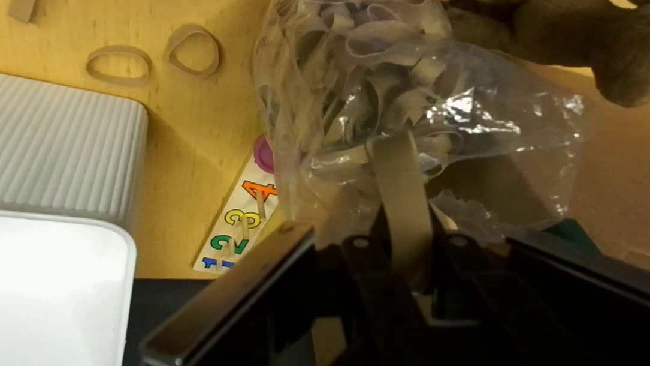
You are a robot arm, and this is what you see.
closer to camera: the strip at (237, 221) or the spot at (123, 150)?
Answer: spot at (123, 150)
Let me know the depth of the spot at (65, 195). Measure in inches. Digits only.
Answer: 11
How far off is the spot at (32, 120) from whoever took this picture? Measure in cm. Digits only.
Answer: 32
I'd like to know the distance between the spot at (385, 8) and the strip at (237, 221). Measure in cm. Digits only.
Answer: 31
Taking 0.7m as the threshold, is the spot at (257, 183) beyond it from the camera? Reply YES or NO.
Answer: NO
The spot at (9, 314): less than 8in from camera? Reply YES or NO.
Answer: NO
